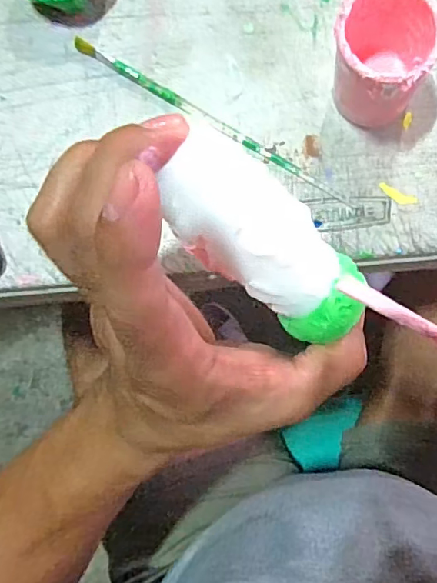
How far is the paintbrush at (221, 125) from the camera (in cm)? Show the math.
Edges: (73, 39), (354, 208)
True size across the line of sight: about 19.0 cm
Apparent size = sqrt((354 - 73)^2 + (208 - 39)^2) = 328 px
Focal length: about 500 px
Distance from the camera = focal length * true size / apparent size = 500 * 19.0 / 328 = 29.0 cm
